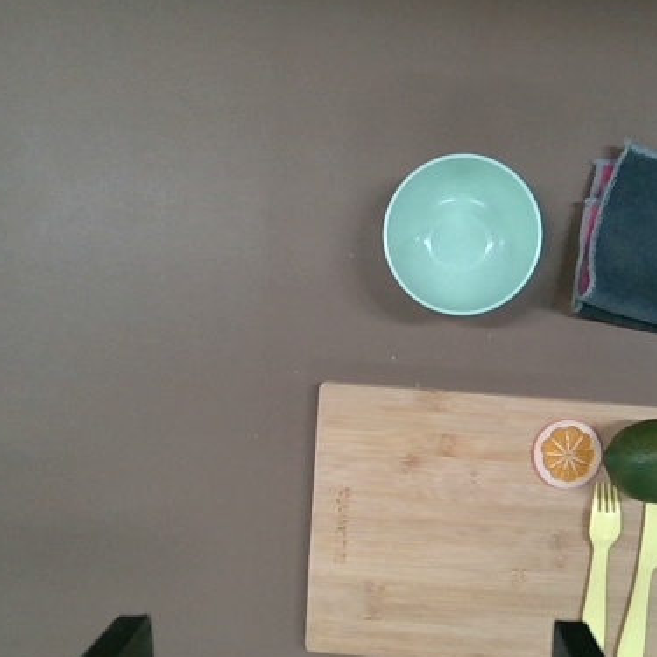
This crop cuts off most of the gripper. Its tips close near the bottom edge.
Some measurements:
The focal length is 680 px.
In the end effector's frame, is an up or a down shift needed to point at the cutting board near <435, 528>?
down
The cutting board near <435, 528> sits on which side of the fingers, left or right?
right
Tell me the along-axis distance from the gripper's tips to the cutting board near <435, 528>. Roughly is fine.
41 centimeters
